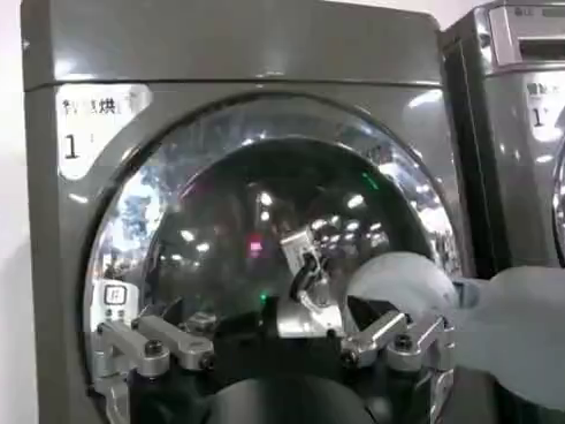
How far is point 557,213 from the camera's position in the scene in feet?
2.172

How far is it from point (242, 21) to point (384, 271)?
46.0 centimetres

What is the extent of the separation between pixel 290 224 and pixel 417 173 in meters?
0.226

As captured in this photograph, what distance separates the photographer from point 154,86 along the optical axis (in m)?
0.541

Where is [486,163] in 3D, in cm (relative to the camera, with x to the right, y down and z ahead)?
(36.1, -8.7, 70.5)

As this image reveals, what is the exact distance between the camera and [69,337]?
0.488 metres

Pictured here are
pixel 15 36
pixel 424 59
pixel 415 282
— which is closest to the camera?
pixel 415 282

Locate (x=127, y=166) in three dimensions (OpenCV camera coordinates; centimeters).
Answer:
(-22.0, -6.4, 52.2)

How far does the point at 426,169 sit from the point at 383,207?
0.316ft

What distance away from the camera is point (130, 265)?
503 mm

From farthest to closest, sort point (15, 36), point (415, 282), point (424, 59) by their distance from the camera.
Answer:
point (15, 36)
point (424, 59)
point (415, 282)

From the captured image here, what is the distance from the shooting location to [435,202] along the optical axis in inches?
25.36

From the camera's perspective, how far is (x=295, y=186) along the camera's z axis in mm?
614

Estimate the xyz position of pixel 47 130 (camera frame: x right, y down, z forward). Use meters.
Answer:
(-0.331, -0.115, 0.510)

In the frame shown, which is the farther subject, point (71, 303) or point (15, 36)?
point (15, 36)

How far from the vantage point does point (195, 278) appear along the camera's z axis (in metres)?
0.553

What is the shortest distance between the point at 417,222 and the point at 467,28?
1.311ft

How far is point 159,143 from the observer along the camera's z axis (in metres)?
0.533

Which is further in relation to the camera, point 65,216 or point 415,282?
point 65,216

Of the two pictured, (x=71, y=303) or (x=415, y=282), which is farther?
(x=71, y=303)

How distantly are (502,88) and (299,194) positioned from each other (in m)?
0.419

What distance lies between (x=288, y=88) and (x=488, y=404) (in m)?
0.629

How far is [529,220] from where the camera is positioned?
2.182 feet
